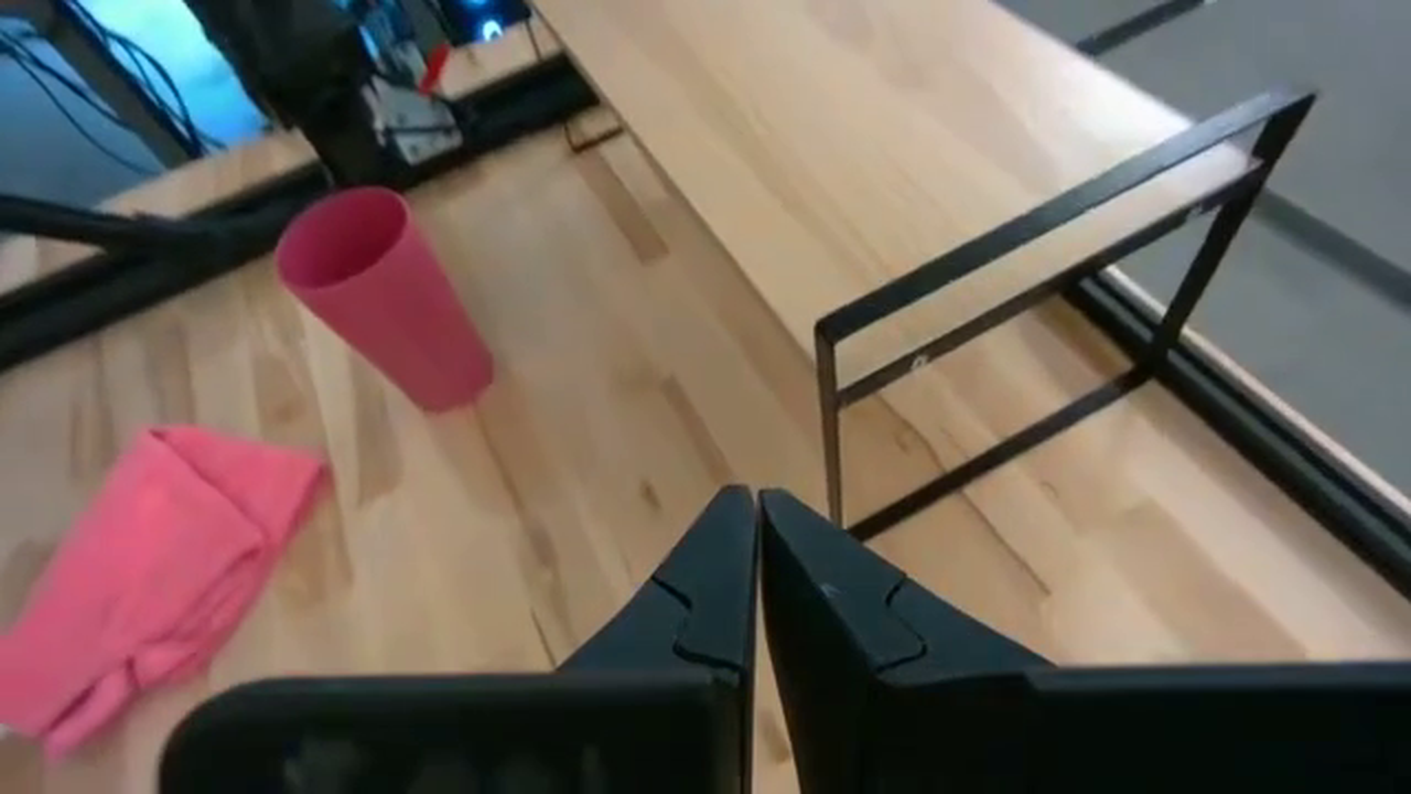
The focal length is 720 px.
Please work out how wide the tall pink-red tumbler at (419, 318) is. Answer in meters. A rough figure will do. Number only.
0.06
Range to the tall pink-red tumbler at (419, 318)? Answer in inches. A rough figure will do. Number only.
16
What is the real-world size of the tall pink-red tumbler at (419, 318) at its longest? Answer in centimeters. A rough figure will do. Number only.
14
